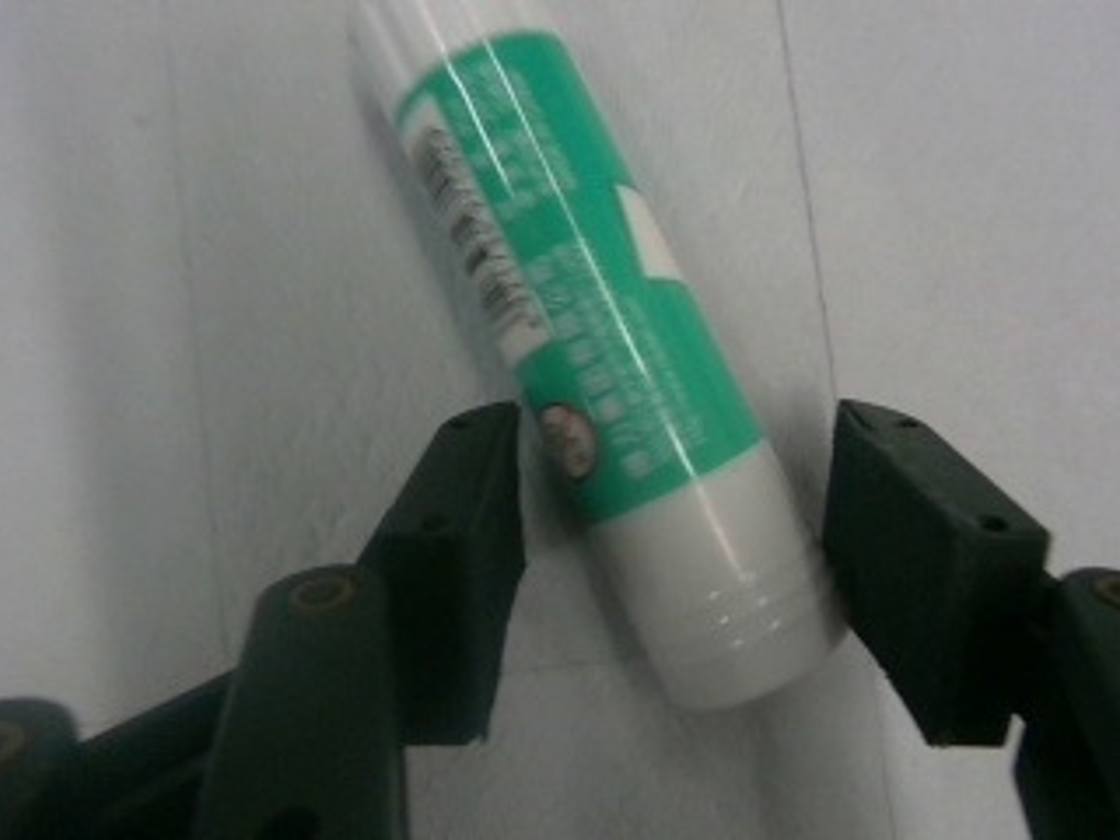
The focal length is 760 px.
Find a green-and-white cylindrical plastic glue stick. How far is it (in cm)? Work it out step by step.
Location: (705, 547)
Endpoints: (517, 369), (683, 286)
Size in the image = √((683 - 517)² + (369 - 286)²) = 186 px
Actual size ≈ 2.1 cm
Depth = focal length · actual size / size in the image = 760 · 2.1 / 186 = 8.6 cm
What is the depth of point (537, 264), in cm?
8.6
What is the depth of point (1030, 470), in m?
0.113
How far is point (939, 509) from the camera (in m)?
0.067
